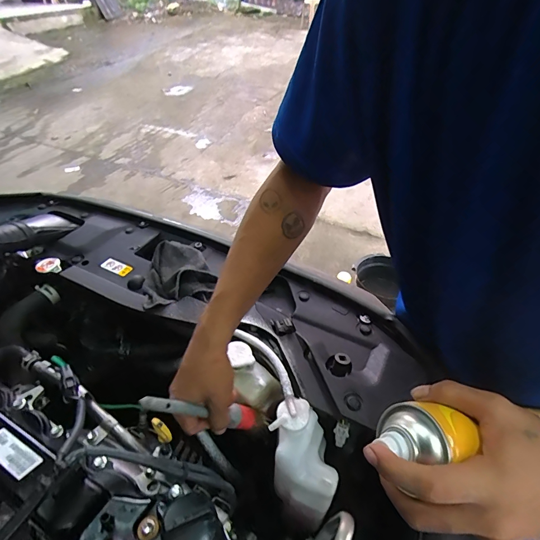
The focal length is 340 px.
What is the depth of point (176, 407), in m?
0.405
